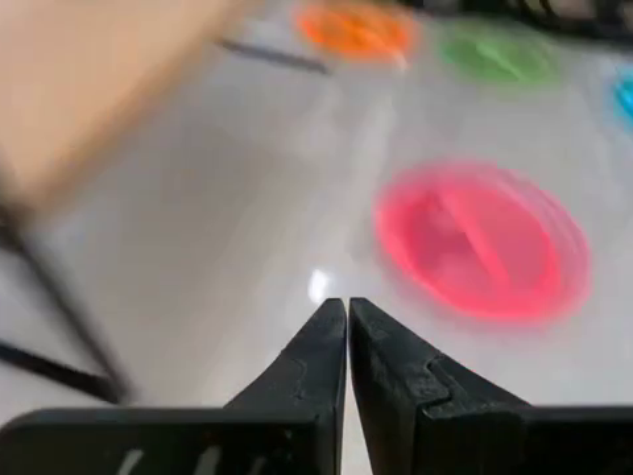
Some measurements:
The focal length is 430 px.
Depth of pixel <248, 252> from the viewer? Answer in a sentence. The distance from the camera to pixel <248, 252> is 32.1 cm.
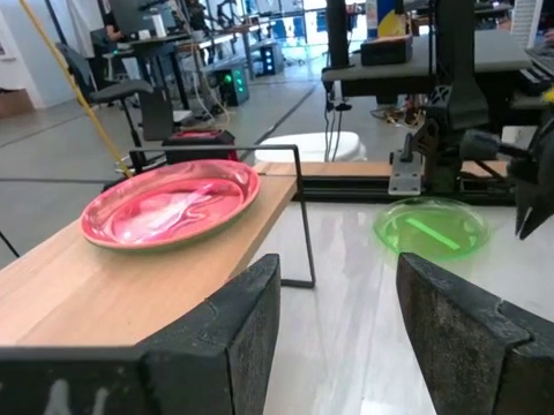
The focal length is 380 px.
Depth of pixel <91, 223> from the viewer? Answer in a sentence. The distance from the camera to pixel <91, 223> is 32.0 cm.
